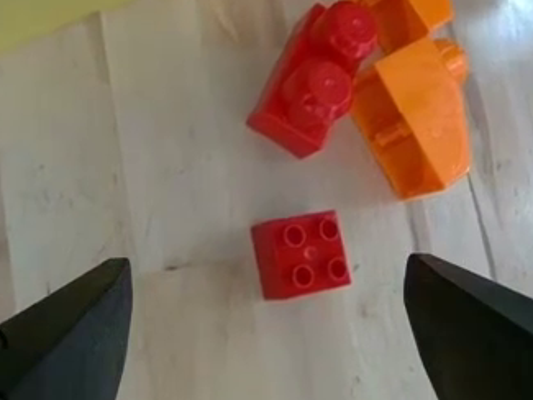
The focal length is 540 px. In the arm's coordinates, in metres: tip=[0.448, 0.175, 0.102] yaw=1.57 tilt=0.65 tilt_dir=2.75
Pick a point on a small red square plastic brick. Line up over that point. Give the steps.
Small red square plastic brick: at (300, 254)
Going straight down, the gripper lands at: (179, 303)
Offset right in the image ≈ 0.046 m
Offset up in the image ≈ 0.019 m
Image right, in the arm's axes = (cos(yaw), sin(yaw)) = (cos(1.57), sin(1.57)) = (0.001, 1.000)
Image up, in the arm's axes = (-sin(yaw), cos(yaw)) = (-1.000, 0.001)
Move = offset right × image right + offset up × image up = 0.046 × (0.001, 1.000) + 0.019 × (-1.000, 0.001) = (-0.019, 0.046) m
Target = tip + move = (0.448, 0.175) + (-0.019, 0.046) = (0.429, 0.221) m
Distance to move = √((-0.019)² + 0.046²) = 0.050 m
Lined up already (within 0.02 m)? 0.050 ≥ 0.02, so no
